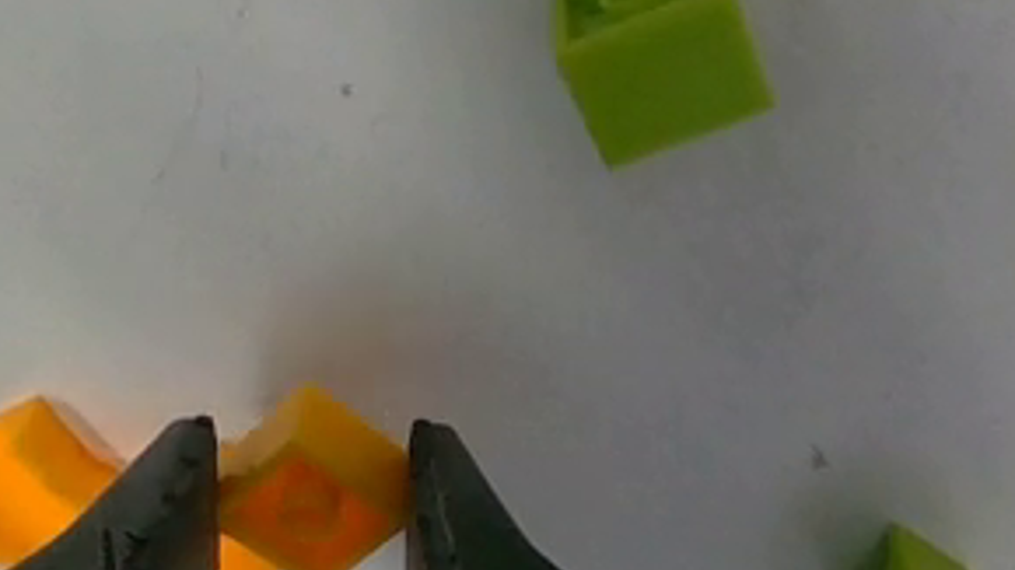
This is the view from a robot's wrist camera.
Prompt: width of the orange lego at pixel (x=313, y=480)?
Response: 0.7 in.

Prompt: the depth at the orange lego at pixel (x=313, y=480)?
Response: 5.7 in.

